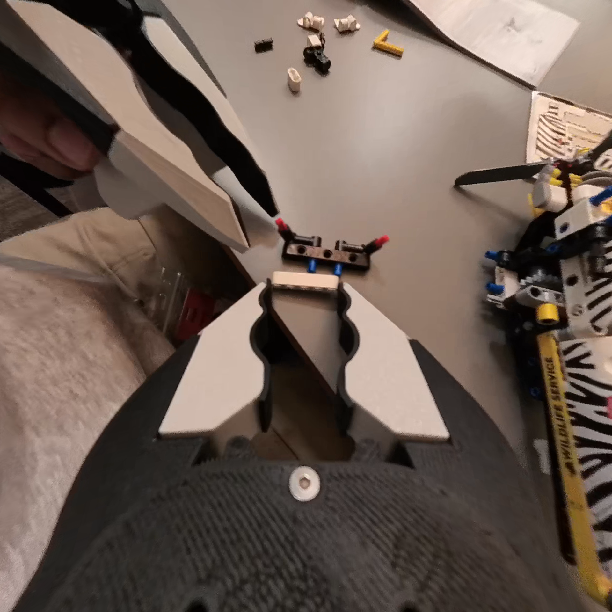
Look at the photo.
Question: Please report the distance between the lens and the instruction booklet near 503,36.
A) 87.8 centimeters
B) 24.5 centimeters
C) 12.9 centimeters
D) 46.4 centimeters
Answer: B)

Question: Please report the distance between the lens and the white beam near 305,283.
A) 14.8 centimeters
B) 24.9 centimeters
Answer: A)

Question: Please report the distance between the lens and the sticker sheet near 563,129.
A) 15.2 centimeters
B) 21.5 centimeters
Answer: B)

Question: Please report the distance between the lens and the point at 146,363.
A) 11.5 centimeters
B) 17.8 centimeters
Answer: B)

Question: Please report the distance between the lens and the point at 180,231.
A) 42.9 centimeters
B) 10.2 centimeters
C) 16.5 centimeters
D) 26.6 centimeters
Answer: D)

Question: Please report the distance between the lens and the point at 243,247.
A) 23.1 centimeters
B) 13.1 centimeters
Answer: B)

